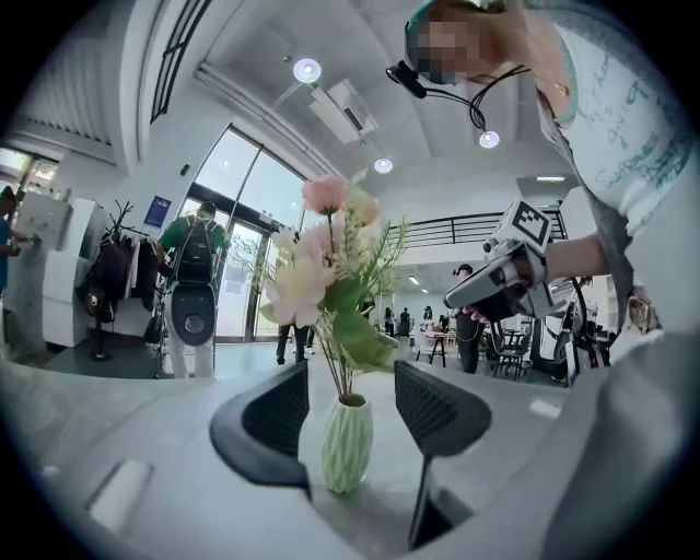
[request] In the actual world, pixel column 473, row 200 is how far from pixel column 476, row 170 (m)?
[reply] 1.14 metres.
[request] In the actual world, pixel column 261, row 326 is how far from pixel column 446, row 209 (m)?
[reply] 5.59 metres.
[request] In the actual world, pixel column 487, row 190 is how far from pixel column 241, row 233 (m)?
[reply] 6.24 metres.
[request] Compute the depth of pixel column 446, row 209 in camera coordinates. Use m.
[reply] 4.12 metres.
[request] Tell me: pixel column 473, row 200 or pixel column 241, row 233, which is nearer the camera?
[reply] Pixel column 241, row 233.
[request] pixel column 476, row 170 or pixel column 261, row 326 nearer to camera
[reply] Pixel column 261, row 326.
